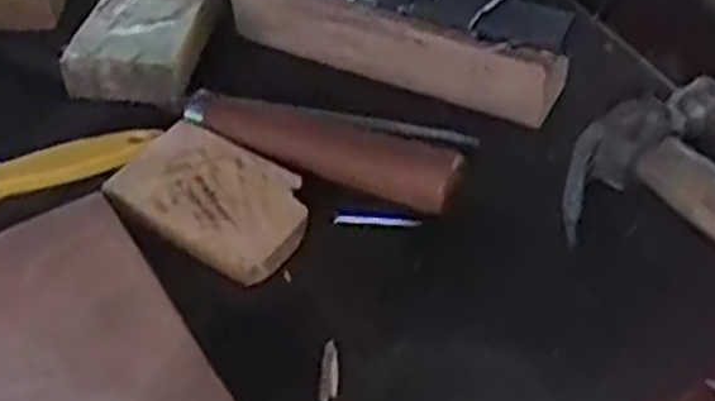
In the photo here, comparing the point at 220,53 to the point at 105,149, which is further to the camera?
the point at 220,53

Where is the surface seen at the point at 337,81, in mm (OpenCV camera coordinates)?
(-11, -65, 521)

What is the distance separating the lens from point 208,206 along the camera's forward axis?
1.478 feet

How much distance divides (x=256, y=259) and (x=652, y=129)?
19.8 centimetres

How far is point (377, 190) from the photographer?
0.458 meters

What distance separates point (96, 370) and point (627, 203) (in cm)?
25.2

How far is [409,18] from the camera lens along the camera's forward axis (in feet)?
1.640

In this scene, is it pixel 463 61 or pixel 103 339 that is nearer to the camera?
pixel 103 339

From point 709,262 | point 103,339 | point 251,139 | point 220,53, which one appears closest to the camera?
point 103,339

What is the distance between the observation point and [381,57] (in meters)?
0.507

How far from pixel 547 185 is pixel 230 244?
15.4 cm

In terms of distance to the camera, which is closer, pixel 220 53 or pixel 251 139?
pixel 251 139

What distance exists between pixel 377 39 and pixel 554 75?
9.4cm

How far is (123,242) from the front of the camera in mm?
430

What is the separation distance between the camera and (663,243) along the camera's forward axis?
1.470 ft

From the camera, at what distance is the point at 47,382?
1.255ft

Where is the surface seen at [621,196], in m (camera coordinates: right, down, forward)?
(0.126, -0.002, 0.459)

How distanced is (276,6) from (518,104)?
0.144m

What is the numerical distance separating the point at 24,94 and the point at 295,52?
0.493ft

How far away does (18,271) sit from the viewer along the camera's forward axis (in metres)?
0.420

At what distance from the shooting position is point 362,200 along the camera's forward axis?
1.517ft

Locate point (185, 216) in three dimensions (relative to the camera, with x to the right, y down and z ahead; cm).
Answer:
(-8.0, 0.8, 44.8)

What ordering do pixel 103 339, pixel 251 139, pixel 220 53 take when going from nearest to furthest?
pixel 103 339 < pixel 251 139 < pixel 220 53
